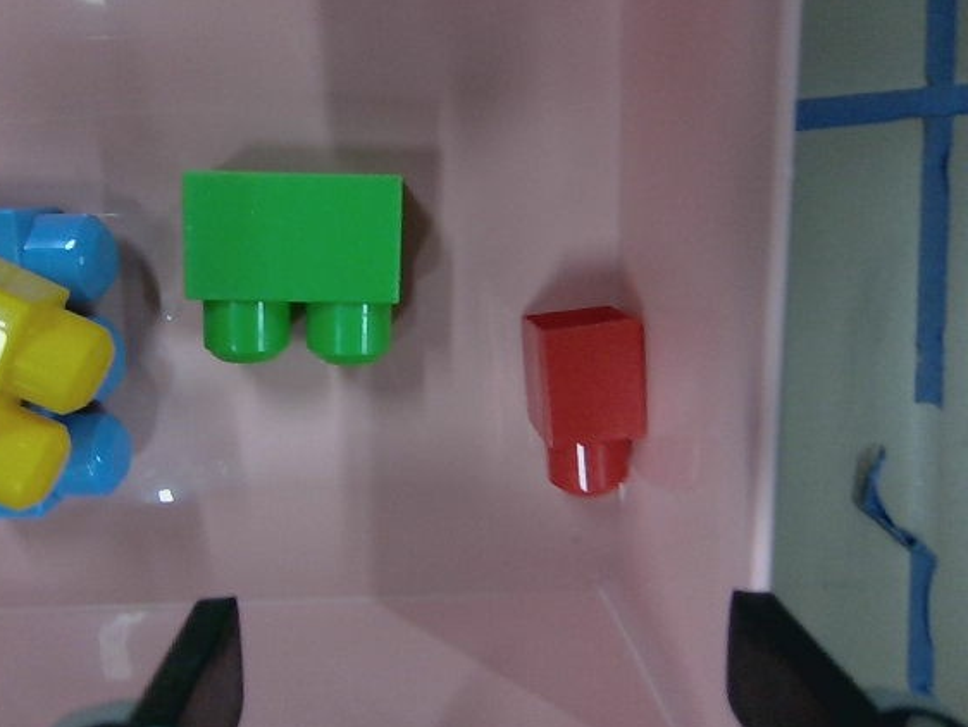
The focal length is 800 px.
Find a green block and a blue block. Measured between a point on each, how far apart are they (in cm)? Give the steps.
Green block: at (273, 242), depth ≈ 23.8 cm
Blue block: at (69, 250), depth ≈ 24.3 cm
Difference across the image ≈ 6.3 cm
Depth difference = 24.3 - 23.8 = 0.5 cm
Distance = sqrt(difference across the image^2 + depth difference^2) = sqrt(6.3^2 + 0.5^2) = 6.3 cm
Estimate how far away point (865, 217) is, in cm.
29.0
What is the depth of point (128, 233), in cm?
27.9
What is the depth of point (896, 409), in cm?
30.2
